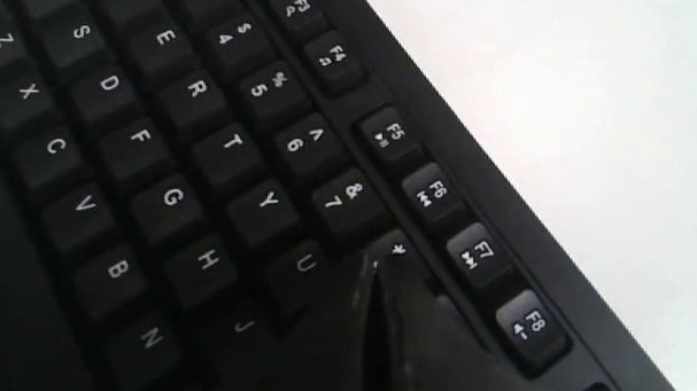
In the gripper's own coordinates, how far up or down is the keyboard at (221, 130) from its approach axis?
up 31 mm
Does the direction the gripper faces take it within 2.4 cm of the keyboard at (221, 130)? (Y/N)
N
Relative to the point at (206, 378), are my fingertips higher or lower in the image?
higher
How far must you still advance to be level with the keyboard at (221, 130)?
41 mm
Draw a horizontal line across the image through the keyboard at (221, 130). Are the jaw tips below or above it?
below
